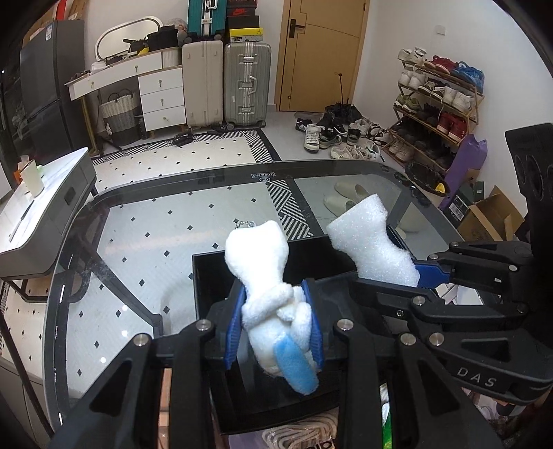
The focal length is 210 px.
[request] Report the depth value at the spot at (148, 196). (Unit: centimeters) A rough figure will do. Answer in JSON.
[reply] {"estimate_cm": 32}
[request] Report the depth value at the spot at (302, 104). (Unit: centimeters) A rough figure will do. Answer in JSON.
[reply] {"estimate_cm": 197}
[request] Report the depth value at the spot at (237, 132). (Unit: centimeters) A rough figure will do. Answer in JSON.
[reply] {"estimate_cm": 150}
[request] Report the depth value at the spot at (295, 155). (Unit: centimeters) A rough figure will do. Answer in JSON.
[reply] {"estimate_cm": 131}
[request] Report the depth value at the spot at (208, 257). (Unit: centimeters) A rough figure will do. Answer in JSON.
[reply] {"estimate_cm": 14}
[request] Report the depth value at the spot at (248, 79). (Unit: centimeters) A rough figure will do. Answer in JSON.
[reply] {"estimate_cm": 125}
